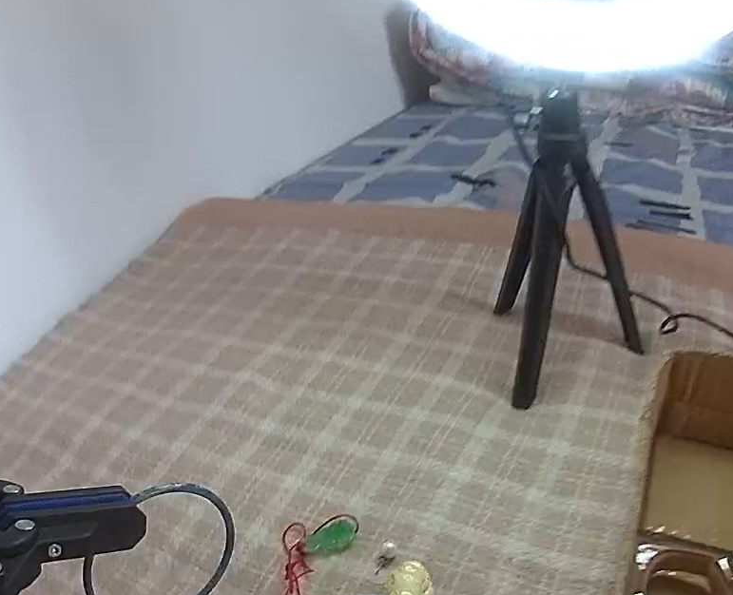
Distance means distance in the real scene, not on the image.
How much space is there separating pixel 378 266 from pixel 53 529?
0.429m

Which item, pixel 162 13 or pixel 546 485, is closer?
pixel 546 485

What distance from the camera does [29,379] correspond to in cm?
50.4

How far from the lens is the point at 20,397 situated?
0.480m

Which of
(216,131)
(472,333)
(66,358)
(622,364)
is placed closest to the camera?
(622,364)

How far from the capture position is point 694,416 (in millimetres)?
304

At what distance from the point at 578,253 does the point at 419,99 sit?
2.923 feet

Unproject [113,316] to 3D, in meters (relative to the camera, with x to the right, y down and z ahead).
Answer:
(-0.263, 0.008, 0.575)

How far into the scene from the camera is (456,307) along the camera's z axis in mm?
484

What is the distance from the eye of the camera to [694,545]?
24.7cm

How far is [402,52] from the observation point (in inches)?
48.05

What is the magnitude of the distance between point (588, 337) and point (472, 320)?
0.094 meters

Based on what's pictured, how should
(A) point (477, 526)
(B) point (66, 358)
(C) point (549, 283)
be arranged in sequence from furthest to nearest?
(B) point (66, 358) → (C) point (549, 283) → (A) point (477, 526)

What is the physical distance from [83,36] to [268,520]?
57.6 cm

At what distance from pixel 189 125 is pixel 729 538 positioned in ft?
2.448

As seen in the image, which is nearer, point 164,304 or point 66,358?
point 66,358

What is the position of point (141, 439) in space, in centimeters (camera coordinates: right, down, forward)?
(-16.7, 9.7, 40.0)

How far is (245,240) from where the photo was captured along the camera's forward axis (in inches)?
26.27

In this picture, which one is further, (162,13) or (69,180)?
(162,13)

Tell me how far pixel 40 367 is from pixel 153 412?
18.6cm

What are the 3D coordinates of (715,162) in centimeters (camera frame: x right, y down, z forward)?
(55.4, -25.9, 82.6)

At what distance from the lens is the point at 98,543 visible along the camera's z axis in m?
0.175

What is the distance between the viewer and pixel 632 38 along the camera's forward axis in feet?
0.914
